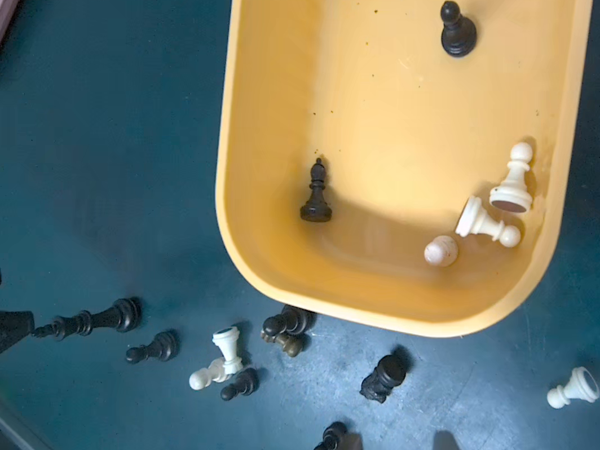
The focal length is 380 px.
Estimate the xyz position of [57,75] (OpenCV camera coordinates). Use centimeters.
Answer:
(-21.6, -12.8, 41.9)

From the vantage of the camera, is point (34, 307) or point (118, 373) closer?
point (118, 373)

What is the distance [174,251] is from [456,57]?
247mm

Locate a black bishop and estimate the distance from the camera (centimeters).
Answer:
[317, 194], 24.2 centimeters

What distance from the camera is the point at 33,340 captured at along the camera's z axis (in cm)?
42.5

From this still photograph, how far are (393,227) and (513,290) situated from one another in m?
0.100

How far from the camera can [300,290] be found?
18.9 centimetres

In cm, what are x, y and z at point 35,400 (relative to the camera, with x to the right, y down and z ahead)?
(-24.4, 15.8, 42.0)

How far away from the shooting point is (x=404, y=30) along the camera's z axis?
0.225m

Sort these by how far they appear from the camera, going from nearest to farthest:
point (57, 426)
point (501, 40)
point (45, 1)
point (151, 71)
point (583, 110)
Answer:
point (583, 110)
point (501, 40)
point (151, 71)
point (57, 426)
point (45, 1)

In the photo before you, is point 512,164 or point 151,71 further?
point 151,71

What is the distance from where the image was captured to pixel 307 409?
0.844 ft

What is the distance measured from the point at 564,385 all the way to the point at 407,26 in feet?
0.690

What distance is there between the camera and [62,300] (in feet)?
1.322

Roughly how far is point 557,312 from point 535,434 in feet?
0.208

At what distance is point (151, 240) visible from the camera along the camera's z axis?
1.129 ft

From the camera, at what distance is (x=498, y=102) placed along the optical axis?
0.641 feet

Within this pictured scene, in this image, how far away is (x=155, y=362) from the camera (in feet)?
1.103
